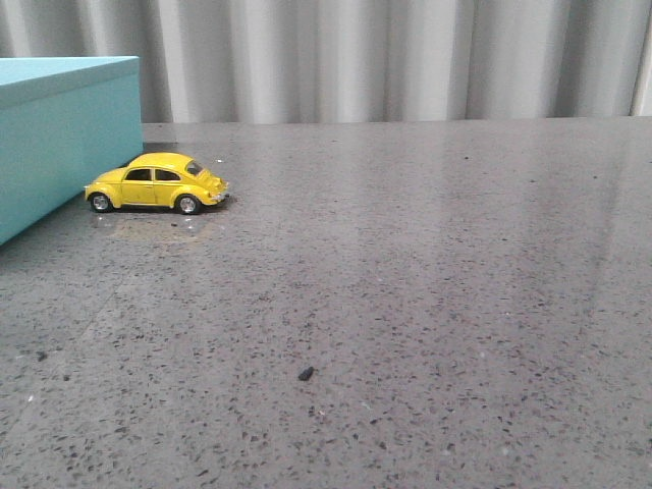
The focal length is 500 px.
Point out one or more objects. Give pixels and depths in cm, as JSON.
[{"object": "yellow toy beetle car", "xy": [177, 180], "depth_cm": 37.9}, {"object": "grey pleated curtain", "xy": [200, 60], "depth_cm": 71.4}]
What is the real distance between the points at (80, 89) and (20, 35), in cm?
37.4
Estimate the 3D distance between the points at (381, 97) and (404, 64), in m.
0.06
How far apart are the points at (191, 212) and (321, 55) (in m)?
0.47
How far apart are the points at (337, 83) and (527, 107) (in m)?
0.27
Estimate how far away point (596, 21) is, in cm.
71.0
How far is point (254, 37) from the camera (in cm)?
68.3
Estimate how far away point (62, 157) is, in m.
0.40
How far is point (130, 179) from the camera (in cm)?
38.3
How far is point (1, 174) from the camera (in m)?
0.33
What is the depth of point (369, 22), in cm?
68.3
